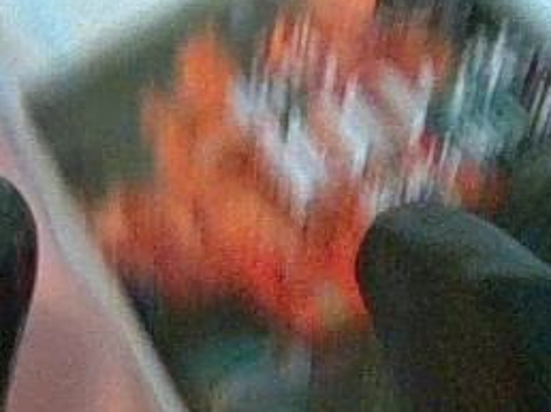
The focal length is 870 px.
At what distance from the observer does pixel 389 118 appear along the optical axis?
258 millimetres

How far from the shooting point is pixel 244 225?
0.806 ft

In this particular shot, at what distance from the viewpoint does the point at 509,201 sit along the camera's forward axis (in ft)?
0.804

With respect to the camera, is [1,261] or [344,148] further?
[344,148]

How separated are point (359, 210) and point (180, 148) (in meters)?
0.055

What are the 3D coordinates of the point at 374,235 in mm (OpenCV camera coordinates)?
(12, 4, 112)

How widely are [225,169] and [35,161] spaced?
0.061 metres

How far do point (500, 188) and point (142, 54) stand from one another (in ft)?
0.379

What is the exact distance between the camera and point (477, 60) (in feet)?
0.877

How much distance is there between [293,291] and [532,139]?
7.9 centimetres

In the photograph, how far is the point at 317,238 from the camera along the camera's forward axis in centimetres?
24.3

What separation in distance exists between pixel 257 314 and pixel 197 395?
0.026m

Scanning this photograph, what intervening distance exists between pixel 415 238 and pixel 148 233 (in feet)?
0.515

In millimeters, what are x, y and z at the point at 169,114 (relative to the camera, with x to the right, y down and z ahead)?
(-32, -28, 264)

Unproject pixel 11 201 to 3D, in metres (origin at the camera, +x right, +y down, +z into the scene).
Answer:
(-0.031, 0.000, 0.099)

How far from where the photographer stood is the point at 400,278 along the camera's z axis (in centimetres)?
10.3

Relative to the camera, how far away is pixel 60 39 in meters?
0.287

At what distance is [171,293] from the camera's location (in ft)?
0.787

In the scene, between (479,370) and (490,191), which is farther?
(490,191)

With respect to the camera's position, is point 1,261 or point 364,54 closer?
point 1,261

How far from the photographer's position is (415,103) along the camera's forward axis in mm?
260
